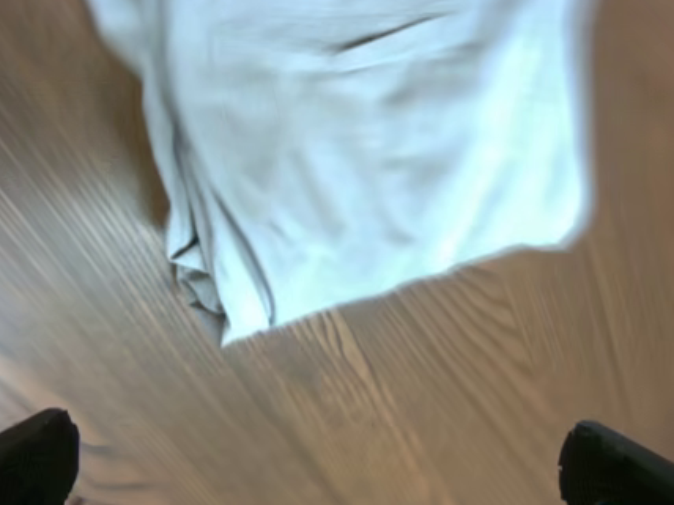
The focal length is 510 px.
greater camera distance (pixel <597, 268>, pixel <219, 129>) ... pixel <597, 268>
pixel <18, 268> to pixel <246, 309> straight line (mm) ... 120
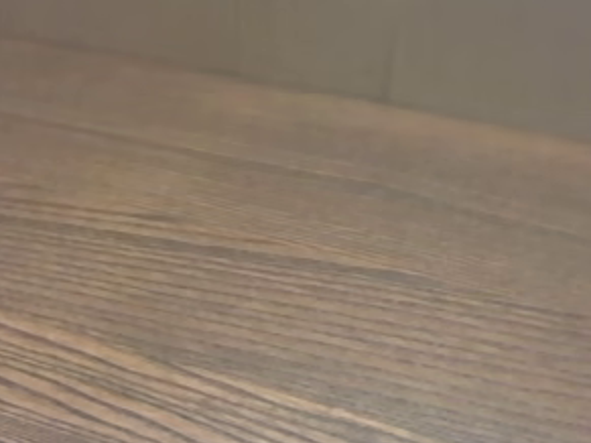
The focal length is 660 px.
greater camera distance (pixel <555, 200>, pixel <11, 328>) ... pixel <555, 200>
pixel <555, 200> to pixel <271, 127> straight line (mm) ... 238
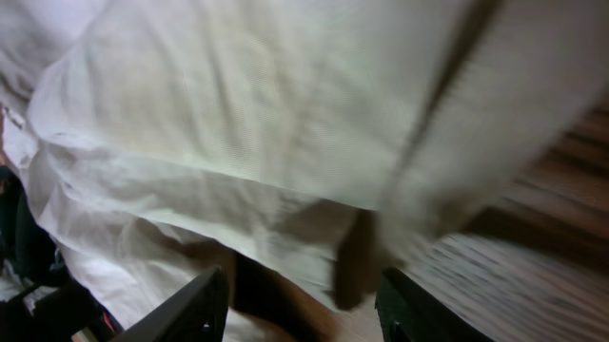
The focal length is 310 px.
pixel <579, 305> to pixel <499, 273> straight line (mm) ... 20
